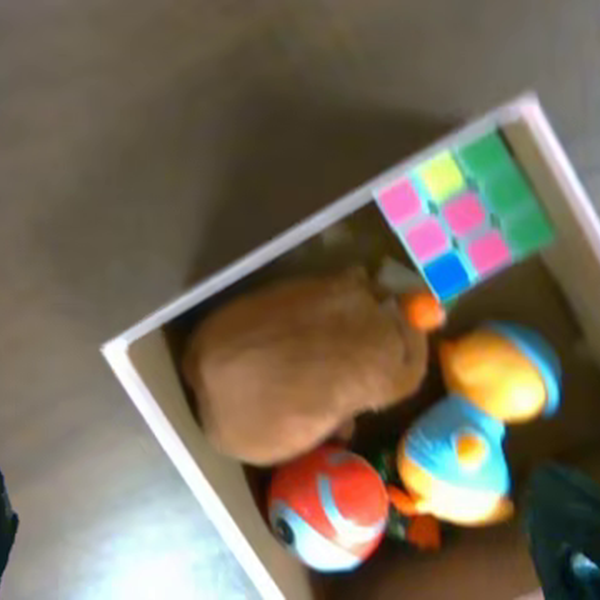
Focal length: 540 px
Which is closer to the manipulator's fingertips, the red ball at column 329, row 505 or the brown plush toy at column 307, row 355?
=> The brown plush toy
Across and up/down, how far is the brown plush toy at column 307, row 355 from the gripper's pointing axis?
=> Right by 0.6 inches, down by 2.0 inches
